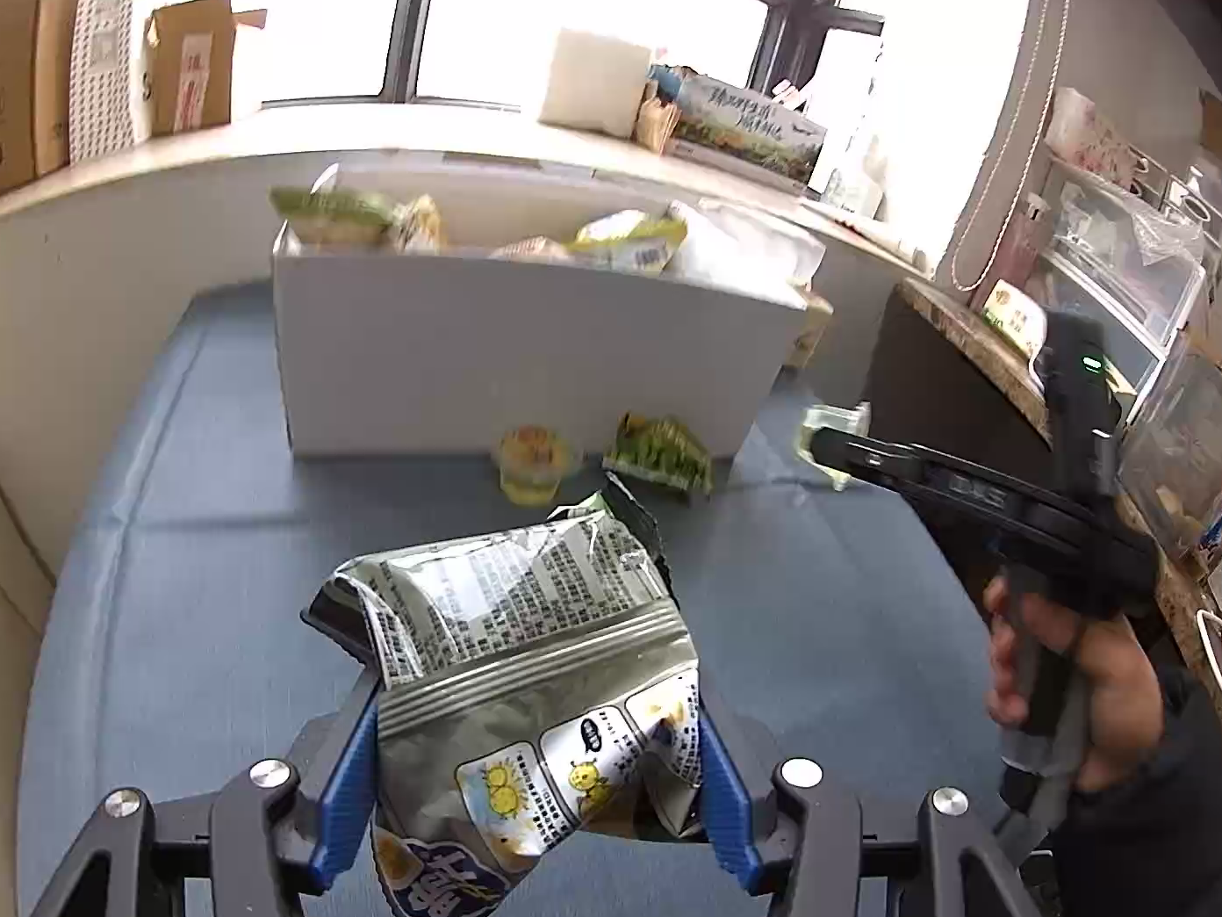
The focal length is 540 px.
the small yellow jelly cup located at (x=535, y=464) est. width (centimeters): 3.9
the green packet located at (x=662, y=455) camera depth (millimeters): 293
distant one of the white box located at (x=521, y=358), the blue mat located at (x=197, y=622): white box
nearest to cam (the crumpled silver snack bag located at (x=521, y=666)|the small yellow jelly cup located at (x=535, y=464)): crumpled silver snack bag
